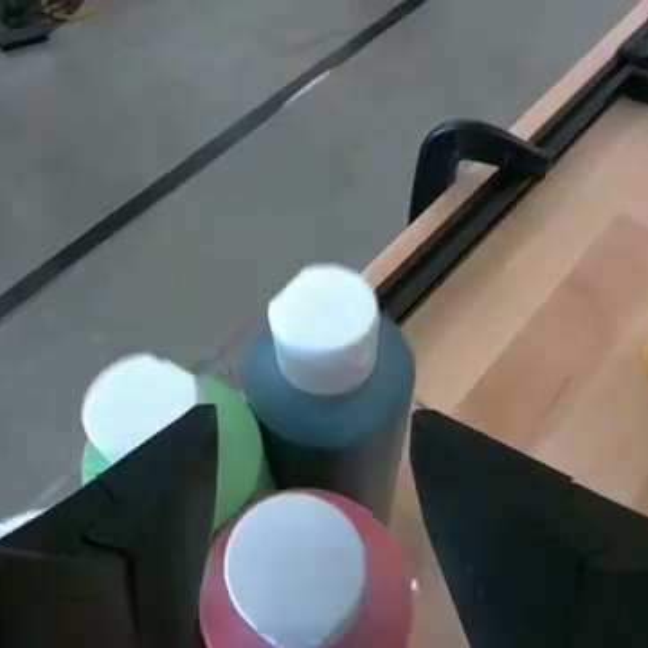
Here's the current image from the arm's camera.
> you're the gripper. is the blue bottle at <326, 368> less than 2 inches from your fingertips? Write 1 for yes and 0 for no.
1
